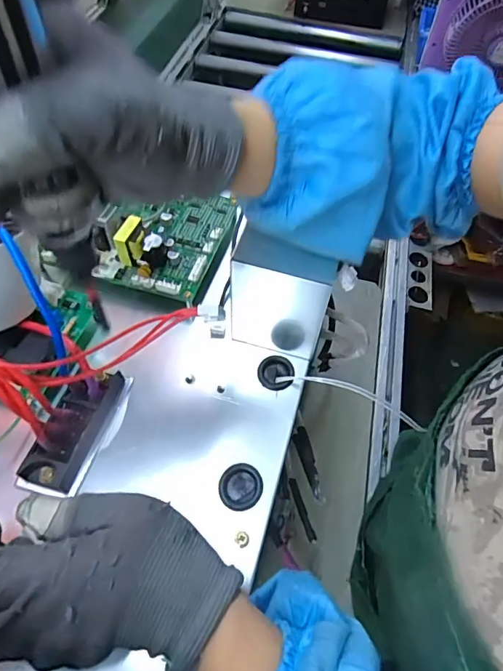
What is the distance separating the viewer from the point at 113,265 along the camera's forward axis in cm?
39.4

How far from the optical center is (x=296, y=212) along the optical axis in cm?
25.4

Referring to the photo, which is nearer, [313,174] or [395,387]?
[313,174]

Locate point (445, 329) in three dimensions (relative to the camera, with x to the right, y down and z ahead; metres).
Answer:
(0.643, -0.024, 1.439)

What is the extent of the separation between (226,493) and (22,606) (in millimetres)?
130

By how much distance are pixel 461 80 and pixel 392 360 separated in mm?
547

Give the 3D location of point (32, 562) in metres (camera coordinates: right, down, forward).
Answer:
(-0.102, 0.105, 0.242)

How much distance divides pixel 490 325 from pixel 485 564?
4.561 feet

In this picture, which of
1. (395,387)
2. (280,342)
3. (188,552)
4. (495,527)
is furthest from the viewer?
(395,387)

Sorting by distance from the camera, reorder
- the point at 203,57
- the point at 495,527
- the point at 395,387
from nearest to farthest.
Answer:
the point at 495,527 → the point at 395,387 → the point at 203,57

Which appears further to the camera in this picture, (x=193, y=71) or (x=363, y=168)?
(x=193, y=71)

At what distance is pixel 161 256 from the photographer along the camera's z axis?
39.2cm

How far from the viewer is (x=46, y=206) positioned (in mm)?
191

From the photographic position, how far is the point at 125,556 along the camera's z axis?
24.5 centimetres

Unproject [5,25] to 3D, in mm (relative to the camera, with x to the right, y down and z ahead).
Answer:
(-73, -92, 130)

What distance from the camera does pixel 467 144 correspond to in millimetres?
256

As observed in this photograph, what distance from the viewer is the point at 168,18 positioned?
1.153 meters

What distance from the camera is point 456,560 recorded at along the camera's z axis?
0.737ft

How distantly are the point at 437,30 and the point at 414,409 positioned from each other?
1120mm

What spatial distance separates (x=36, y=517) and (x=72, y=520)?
2.0cm

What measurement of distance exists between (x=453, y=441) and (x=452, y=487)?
0.079ft

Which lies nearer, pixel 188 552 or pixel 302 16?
pixel 188 552

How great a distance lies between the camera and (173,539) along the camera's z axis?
0.258 meters
